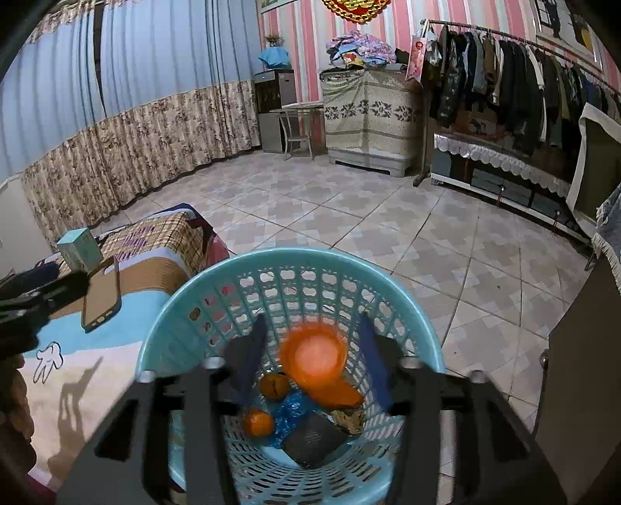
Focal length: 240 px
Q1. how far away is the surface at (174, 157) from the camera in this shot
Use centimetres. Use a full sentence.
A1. The surface at (174, 157) is at a depth of 212.9 cm.

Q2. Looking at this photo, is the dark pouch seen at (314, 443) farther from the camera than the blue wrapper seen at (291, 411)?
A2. No.

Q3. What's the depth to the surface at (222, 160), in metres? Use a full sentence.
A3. The surface at (222, 160) has a depth from the camera of 2.660 m.

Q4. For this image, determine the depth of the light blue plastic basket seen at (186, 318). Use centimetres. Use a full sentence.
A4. The camera is separated from the light blue plastic basket seen at (186, 318) by 21.3 cm.

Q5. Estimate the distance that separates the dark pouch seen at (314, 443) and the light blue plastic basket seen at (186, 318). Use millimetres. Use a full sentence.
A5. The distance of the dark pouch seen at (314, 443) from the light blue plastic basket seen at (186, 318) is about 218 mm.

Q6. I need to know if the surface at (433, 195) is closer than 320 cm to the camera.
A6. Yes.

